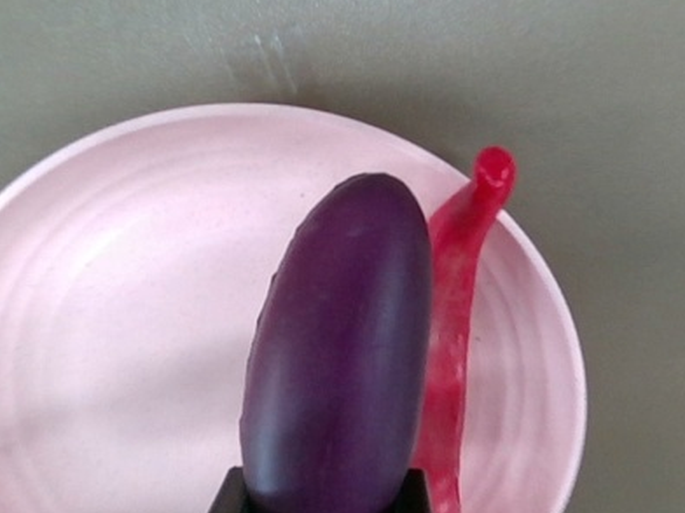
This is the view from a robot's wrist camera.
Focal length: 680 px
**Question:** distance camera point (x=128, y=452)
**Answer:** 22.9 centimeters.

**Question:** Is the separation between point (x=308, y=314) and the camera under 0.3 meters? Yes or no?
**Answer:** Yes.

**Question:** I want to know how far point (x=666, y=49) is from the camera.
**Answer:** 20.4 centimeters.

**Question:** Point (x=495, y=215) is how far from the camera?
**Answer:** 19.8 centimeters.

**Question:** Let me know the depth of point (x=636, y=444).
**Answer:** 24.7 centimeters.

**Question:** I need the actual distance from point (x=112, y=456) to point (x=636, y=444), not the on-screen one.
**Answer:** 18.7 centimeters.

